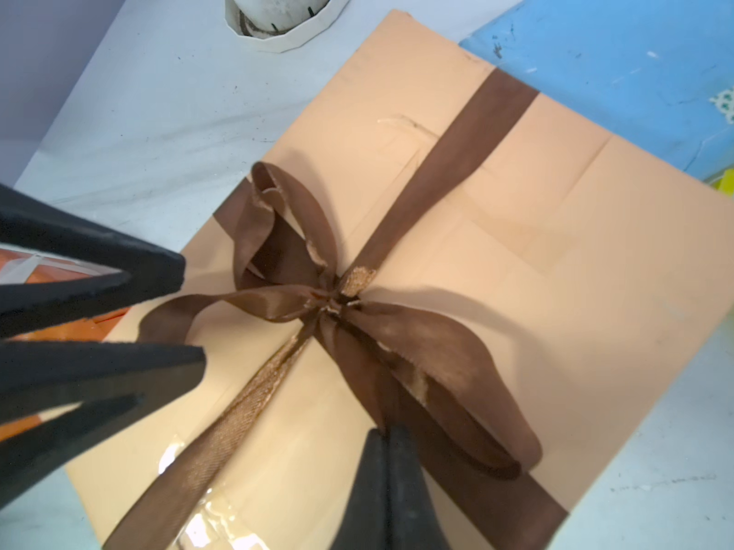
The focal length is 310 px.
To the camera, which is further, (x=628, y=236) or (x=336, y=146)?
(x=336, y=146)

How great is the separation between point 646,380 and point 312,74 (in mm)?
364

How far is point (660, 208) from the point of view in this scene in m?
0.092

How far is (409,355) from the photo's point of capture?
0.302 feet

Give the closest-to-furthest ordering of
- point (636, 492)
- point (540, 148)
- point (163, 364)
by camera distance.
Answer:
point (163, 364) → point (540, 148) → point (636, 492)

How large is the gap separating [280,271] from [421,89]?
8.9 centimetres

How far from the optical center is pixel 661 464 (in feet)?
0.570

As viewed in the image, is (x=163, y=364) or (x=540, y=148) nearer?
(x=163, y=364)

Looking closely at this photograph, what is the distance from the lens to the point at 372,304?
105 mm

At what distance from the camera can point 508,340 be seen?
95mm

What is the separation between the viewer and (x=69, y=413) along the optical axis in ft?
0.275

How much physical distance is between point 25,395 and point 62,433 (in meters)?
0.028

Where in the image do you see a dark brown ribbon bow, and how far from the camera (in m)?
(336, 299), 0.109 m

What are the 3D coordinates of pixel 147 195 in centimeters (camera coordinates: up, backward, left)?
(8.5, -36.5, 24.9)

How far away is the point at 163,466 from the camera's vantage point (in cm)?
11.8

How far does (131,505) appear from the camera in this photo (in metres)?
0.118

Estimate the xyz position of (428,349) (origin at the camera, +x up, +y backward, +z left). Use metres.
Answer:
(-0.021, -0.092, -0.019)

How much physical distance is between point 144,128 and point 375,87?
1.299 ft
